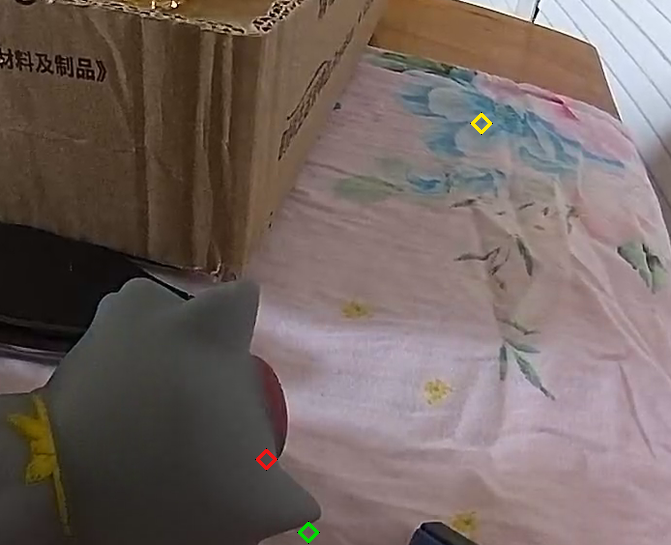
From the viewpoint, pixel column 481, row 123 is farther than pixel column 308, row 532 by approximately 15 cm.
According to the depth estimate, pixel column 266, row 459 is 13 cm from the camera.
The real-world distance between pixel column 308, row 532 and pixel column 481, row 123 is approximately 20 cm.
